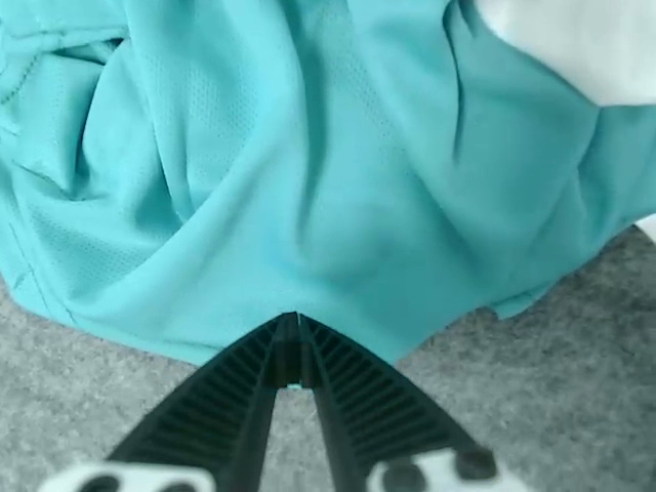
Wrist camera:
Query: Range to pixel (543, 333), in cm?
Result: 14.8 cm
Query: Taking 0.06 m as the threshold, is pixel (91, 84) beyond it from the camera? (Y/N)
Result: Y
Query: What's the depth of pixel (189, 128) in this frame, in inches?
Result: 4.9 in
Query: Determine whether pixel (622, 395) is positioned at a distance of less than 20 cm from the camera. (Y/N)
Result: Y
